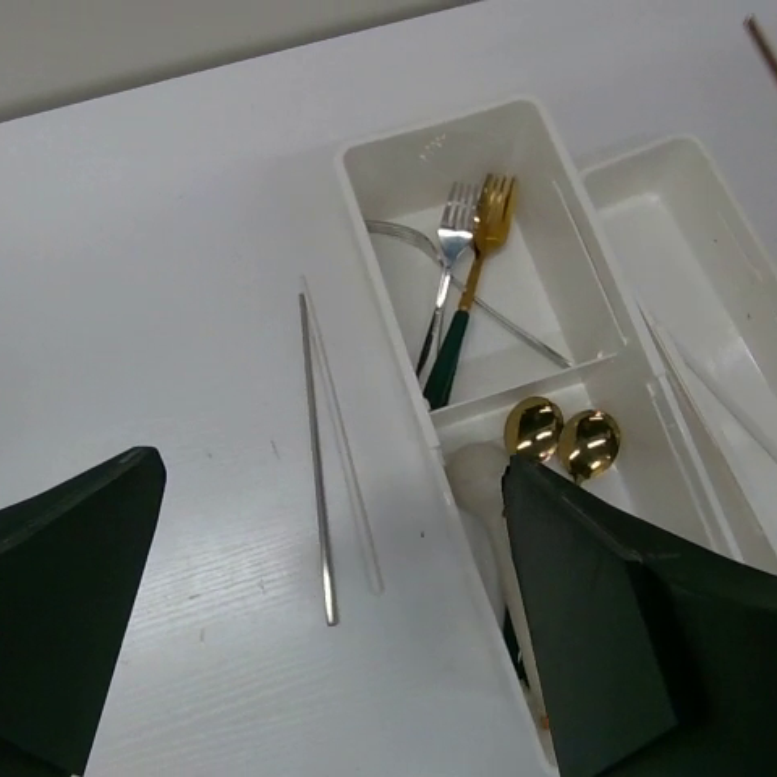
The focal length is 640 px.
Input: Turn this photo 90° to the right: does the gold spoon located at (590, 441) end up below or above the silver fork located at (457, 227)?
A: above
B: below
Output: B
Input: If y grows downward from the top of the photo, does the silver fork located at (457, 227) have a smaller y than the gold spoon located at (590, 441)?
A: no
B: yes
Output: B
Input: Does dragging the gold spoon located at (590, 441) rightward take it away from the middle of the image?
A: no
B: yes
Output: B
